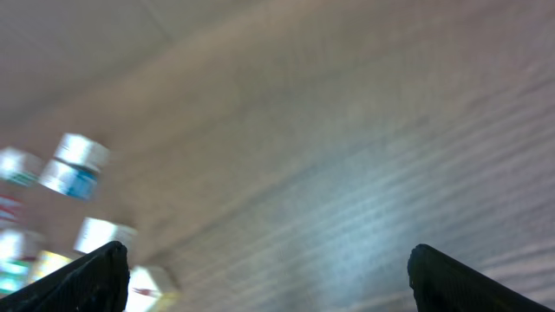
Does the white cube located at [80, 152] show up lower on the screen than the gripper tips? No
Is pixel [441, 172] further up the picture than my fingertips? Yes
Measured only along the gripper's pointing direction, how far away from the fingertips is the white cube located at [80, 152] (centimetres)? Approx. 22.6 centimetres
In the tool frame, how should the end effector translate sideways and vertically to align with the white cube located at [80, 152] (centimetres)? Left: 23.0 centimetres, down: 6.2 centimetres
